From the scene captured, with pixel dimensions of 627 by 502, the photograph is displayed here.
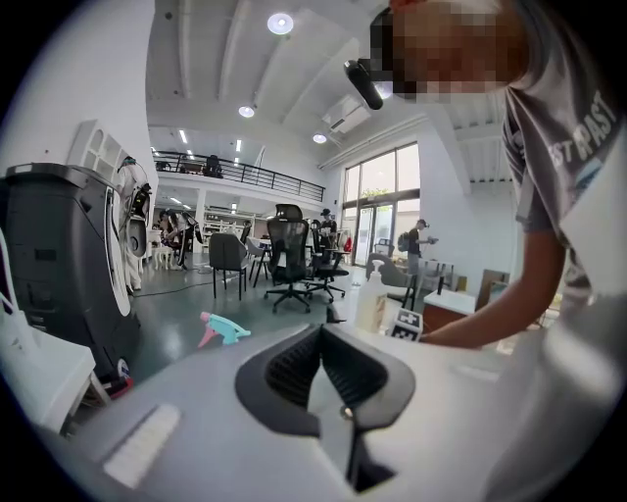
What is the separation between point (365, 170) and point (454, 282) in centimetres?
500.7

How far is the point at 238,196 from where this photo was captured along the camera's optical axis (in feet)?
16.791

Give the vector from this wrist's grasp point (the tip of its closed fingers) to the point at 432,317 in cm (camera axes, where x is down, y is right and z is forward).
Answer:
(50.6, 95.5, 88.3)

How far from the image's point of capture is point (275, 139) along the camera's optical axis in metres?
5.061

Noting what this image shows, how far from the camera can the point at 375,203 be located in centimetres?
500.8

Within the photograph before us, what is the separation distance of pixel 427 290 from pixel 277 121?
7862 mm

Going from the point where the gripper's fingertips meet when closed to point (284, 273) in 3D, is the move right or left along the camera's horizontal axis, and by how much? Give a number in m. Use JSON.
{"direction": "left", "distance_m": 0.372}

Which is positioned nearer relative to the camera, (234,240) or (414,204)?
(234,240)

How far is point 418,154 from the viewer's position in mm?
3315

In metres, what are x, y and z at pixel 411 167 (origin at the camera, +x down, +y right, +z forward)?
(-2.623, 2.947, 3.797)

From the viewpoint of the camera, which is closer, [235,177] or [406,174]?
[406,174]

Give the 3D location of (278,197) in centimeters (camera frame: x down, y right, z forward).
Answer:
(-214.9, -157.5, 565.0)

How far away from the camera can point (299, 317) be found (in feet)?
4.996

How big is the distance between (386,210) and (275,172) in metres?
4.511

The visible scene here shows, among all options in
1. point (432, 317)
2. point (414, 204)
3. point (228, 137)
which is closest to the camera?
point (432, 317)

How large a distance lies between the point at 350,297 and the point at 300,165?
19.375ft

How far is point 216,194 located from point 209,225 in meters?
1.270

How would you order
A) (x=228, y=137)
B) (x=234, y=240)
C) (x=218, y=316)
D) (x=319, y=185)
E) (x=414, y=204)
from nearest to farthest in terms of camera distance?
(x=218, y=316) → (x=234, y=240) → (x=414, y=204) → (x=228, y=137) → (x=319, y=185)

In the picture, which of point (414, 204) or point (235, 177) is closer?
point (414, 204)

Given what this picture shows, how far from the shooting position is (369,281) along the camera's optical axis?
0.493 m

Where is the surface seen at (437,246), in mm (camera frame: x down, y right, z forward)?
(-103, 2972, 3081)

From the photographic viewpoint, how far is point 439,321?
946mm

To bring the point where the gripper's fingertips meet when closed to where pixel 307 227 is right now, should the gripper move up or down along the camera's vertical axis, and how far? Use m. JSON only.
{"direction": "up", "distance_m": 0.294}

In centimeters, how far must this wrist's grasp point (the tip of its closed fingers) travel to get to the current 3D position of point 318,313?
170.7

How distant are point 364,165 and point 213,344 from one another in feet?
22.281

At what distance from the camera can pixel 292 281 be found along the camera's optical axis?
1.607 metres

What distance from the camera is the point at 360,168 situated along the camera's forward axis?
5563 millimetres
